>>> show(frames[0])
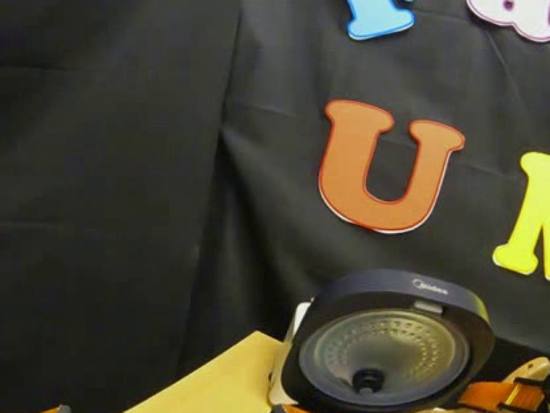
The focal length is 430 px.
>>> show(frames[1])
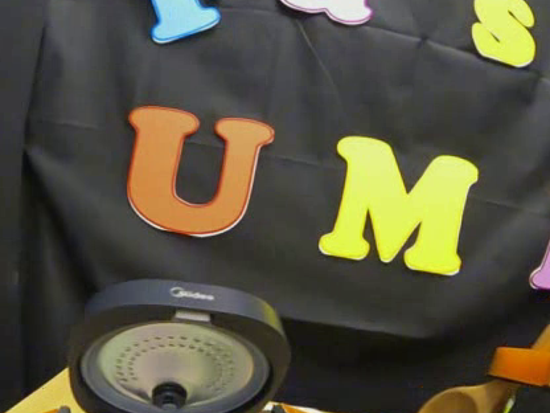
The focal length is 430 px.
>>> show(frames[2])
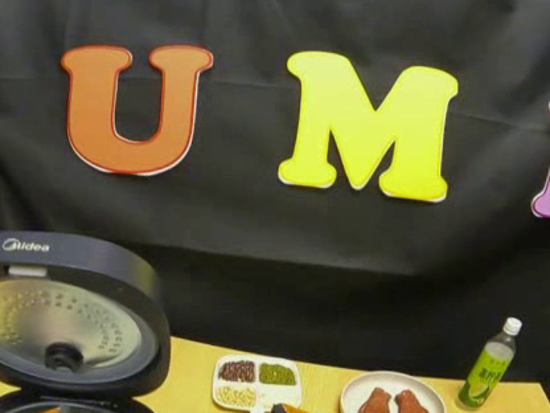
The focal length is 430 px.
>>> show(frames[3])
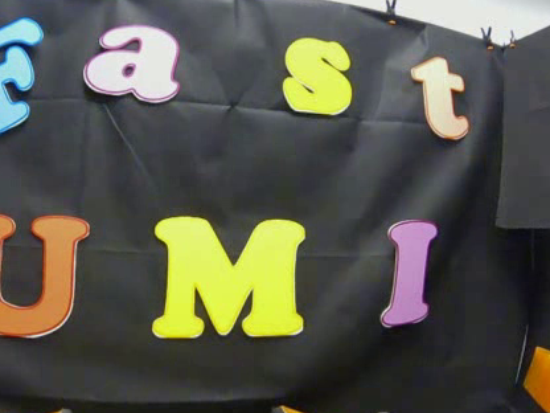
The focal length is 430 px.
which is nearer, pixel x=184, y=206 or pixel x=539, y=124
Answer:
I'd say pixel x=184, y=206.
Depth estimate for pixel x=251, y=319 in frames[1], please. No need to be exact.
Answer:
Roughly 0.34 m.
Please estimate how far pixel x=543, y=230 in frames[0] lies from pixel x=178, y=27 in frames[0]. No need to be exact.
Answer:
About 0.95 m, straight-line.
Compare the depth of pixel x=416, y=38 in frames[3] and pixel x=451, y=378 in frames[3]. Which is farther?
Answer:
The farther one is pixel x=416, y=38 in frames[3].
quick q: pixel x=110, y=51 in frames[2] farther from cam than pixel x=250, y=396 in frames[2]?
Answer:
Yes
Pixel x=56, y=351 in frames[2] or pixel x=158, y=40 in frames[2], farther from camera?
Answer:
pixel x=158, y=40 in frames[2]
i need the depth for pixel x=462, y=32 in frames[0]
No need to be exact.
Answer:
0.84 m.
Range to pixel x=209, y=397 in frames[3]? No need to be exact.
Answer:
It's about 0.82 m away.
